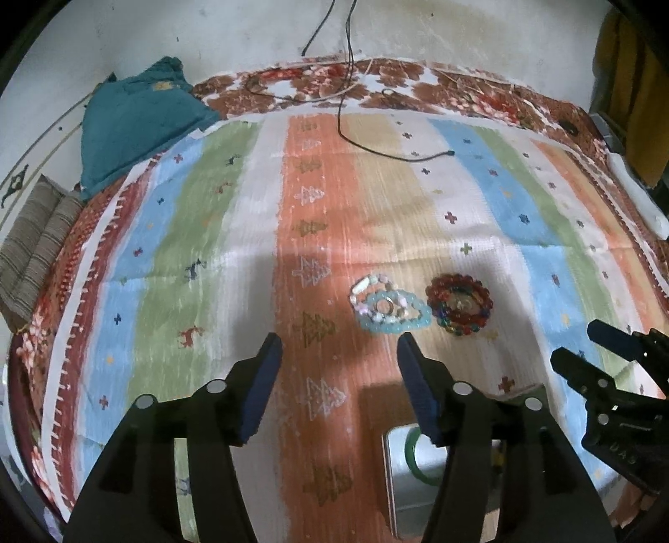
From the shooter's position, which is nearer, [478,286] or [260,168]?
[478,286]

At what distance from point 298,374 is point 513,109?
947 mm

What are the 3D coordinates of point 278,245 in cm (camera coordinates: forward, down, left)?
(29.6, -3.6, 7.1)

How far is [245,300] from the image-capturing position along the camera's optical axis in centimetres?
25.9

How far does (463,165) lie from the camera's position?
39.6 cm

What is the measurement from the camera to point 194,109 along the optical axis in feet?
1.59

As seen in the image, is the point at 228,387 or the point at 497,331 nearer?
the point at 228,387

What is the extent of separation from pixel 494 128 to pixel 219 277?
2.359 ft

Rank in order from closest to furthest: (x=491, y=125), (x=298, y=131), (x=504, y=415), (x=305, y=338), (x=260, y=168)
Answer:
(x=504, y=415) < (x=305, y=338) < (x=260, y=168) < (x=298, y=131) < (x=491, y=125)

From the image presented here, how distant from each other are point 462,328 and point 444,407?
20.2 centimetres

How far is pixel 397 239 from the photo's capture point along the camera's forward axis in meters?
0.30

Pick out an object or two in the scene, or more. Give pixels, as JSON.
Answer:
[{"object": "metal tin", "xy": [397, 492]}, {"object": "folded striped cloth", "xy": [37, 247]}, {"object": "teal cloth", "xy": [133, 121]}, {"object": "black cable", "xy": [380, 154]}]

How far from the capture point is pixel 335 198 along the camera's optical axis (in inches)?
13.49

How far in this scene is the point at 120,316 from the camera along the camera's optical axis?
24.4cm

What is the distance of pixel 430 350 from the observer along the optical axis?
0.23m

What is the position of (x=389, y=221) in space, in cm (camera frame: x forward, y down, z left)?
(31.9, -6.9, -6.5)

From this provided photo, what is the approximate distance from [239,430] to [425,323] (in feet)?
0.73

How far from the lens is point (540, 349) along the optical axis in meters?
0.22
